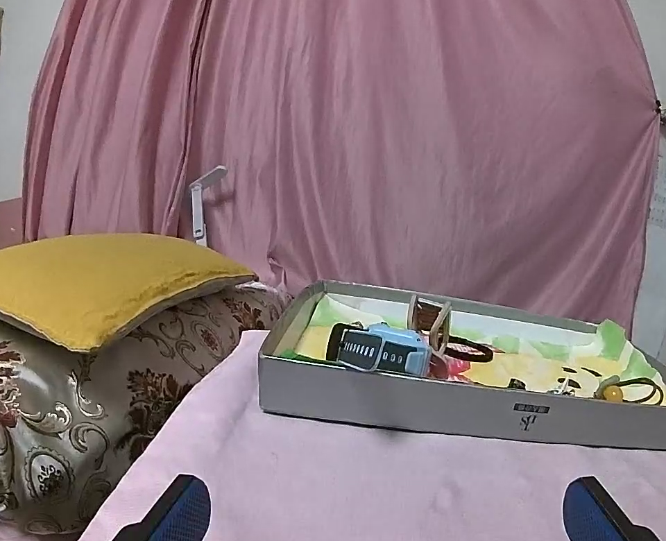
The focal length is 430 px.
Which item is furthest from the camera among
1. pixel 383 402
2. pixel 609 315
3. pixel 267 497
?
pixel 609 315

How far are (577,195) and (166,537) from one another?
4.687ft

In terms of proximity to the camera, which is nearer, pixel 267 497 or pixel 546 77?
pixel 267 497

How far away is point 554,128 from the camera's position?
1.177 metres

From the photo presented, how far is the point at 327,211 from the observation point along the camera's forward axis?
4.520 ft

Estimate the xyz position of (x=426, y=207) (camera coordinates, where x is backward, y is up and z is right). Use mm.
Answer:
(-1302, 201, 283)

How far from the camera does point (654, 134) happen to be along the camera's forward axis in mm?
1136

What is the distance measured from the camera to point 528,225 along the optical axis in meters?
1.247

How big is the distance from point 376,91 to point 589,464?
4.159 feet

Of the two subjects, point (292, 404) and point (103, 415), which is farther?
point (103, 415)

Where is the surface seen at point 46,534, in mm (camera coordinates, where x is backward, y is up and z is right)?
(-367, -294, -376)

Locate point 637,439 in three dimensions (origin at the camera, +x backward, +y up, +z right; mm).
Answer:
(-215, -105, 204)

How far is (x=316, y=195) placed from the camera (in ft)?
4.472

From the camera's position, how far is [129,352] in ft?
1.764

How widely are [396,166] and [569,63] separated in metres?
0.689

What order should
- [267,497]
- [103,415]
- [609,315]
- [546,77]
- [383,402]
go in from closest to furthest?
[267,497]
[383,402]
[103,415]
[546,77]
[609,315]

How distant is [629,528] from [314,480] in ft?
0.493

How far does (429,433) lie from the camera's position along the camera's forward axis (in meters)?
0.233

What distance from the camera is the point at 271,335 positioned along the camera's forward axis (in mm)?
277

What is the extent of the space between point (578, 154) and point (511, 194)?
277 millimetres

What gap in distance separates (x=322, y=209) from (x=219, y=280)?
654 millimetres

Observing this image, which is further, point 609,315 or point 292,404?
point 609,315

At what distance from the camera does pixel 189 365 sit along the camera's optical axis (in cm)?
61.4
